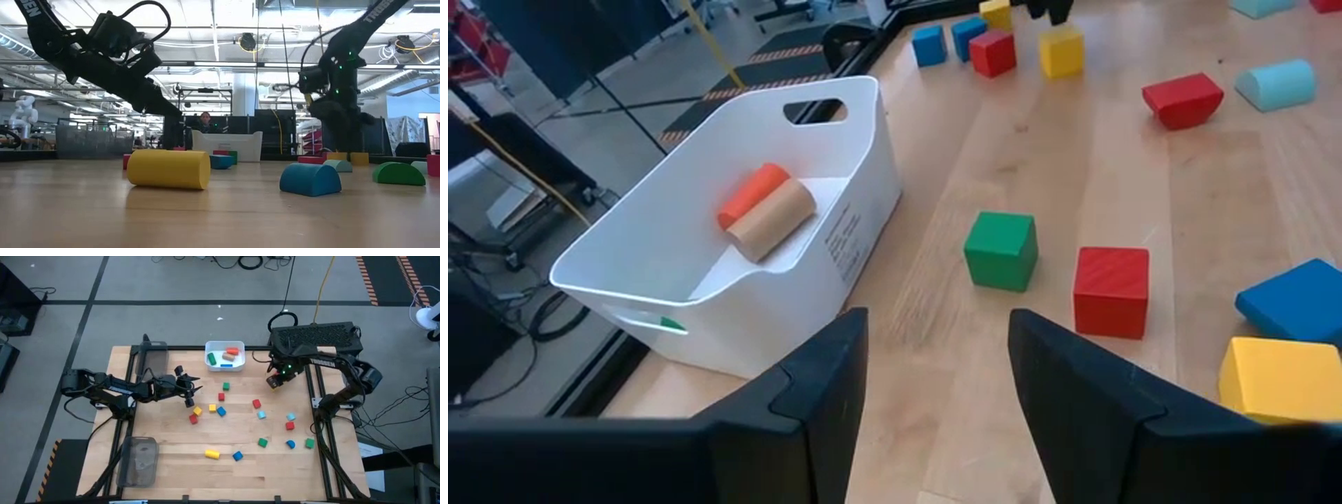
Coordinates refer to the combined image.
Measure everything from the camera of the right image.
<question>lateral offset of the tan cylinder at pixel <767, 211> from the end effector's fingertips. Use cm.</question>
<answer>I'd say 10.2 centimetres left.</answer>
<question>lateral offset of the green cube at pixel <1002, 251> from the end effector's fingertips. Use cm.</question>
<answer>I'd say 4.2 centimetres right.</answer>
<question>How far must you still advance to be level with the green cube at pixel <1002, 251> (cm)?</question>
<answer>12.0 centimetres forward.</answer>
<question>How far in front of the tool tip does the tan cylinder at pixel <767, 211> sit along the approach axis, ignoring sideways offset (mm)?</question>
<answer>210 millimetres.</answer>
